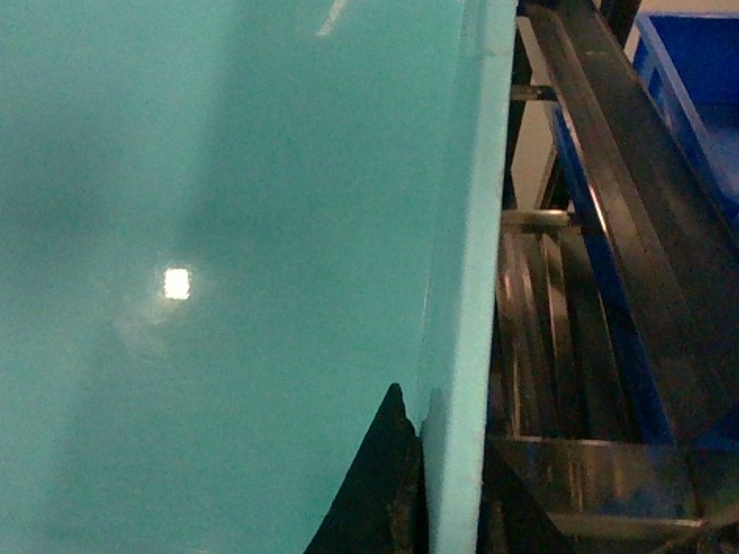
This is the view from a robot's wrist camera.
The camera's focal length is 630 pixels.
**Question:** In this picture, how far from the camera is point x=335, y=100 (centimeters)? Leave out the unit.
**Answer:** 18.7

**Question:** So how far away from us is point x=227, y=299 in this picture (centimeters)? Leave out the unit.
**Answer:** 17.6

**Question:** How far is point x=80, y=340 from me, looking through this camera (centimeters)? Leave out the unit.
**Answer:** 17.8

